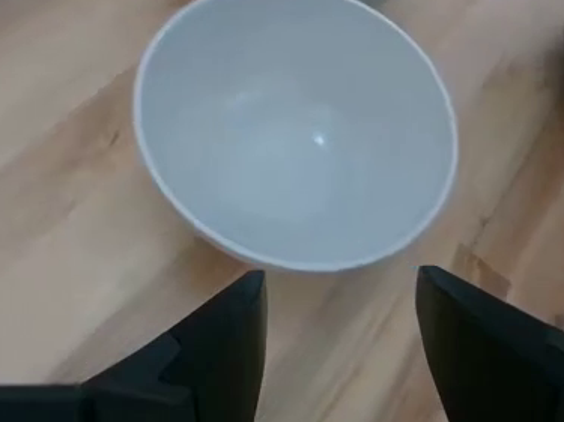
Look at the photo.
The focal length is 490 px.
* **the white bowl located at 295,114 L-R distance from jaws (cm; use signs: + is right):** -1.0
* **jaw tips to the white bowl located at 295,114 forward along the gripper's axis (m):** 0.188
